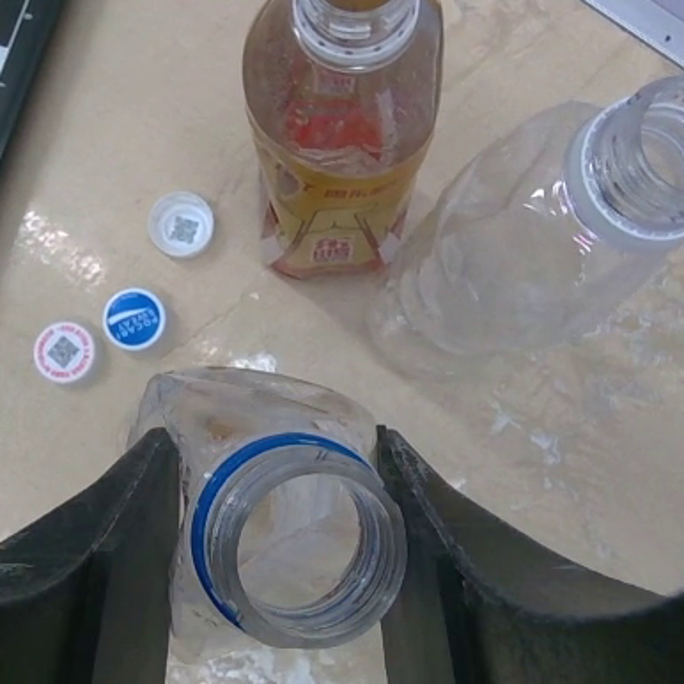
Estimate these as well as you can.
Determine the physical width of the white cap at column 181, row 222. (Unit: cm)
3.0

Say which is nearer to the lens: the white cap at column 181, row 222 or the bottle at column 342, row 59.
bottle

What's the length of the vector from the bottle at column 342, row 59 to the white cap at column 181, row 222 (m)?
0.168

